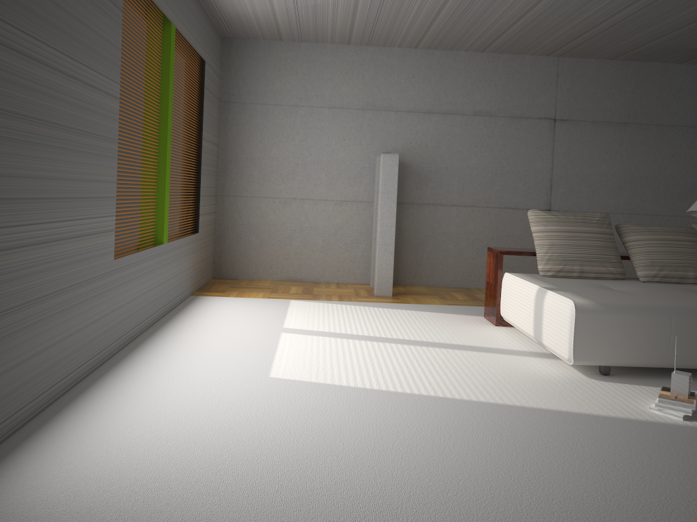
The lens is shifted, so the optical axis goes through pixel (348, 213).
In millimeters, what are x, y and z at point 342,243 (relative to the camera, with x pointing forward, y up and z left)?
(7973, -408, 77)

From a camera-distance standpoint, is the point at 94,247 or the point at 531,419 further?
the point at 94,247

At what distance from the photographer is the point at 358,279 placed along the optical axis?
315 inches

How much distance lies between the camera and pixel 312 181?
7928 mm

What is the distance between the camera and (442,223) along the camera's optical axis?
8.03m

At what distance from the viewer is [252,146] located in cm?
788

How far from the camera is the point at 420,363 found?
427cm

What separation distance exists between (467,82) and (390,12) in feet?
6.45

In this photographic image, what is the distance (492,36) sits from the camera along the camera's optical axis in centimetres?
718

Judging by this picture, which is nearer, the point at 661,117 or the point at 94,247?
the point at 94,247

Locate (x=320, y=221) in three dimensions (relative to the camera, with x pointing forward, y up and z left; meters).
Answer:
(7.95, -0.12, 0.37)

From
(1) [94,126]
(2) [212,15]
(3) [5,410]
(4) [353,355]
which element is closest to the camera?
(3) [5,410]

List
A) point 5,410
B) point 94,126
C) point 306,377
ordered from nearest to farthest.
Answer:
1. point 5,410
2. point 94,126
3. point 306,377

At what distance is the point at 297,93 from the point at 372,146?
1202 millimetres

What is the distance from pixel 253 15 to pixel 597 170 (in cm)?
491

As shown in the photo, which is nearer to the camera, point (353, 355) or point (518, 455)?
point (518, 455)

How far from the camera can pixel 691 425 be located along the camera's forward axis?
3.27 metres

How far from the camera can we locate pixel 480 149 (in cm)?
802

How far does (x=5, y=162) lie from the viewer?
258cm

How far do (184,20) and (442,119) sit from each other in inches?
144

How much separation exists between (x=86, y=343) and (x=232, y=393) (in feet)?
3.11

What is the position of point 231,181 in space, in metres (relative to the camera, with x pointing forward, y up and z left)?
(7.88, 0.41, 1.54)

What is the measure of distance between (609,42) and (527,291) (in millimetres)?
3895
